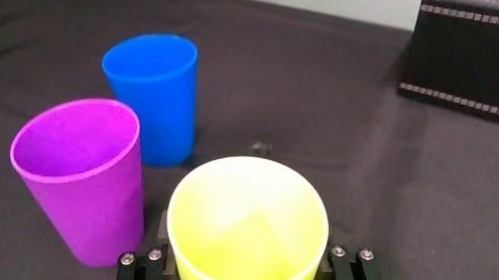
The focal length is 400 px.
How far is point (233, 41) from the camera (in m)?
0.466
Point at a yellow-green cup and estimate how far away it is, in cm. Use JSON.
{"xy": [247, 231], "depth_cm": 17.9}
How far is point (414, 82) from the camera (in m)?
0.345
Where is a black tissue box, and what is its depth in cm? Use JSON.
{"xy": [481, 41], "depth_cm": 29.8}
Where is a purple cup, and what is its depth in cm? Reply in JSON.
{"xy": [84, 175], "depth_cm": 17.6}
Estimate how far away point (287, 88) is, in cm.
37.9
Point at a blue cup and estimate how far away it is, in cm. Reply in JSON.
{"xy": [151, 95], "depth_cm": 24.8}
